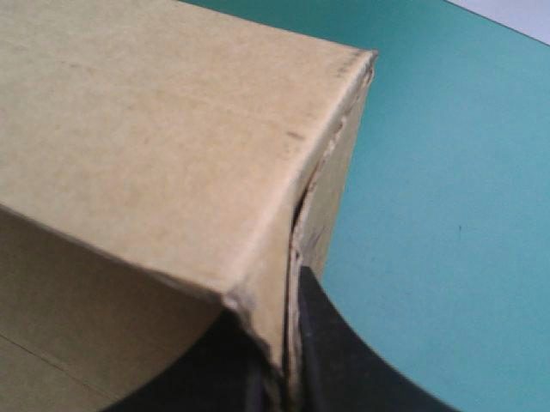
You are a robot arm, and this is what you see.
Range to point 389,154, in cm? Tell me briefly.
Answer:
Point 389,154 appears at a camera distance of 34.5 cm.
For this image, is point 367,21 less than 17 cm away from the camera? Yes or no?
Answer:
No.
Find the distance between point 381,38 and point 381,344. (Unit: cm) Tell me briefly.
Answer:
A straight line from point 381,38 to point 381,344 would be 27.6 cm long.
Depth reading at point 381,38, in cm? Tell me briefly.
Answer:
Point 381,38 is at a depth of 40.5 cm.
